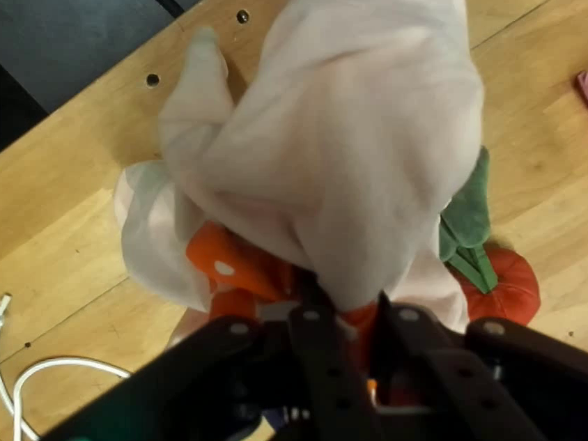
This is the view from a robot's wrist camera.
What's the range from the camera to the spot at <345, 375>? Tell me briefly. Approximately 3.9 inches.
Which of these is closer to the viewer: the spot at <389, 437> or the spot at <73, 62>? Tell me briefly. The spot at <389, 437> is nearer.
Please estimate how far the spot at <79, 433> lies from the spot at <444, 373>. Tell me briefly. Roughly 2.6 inches.
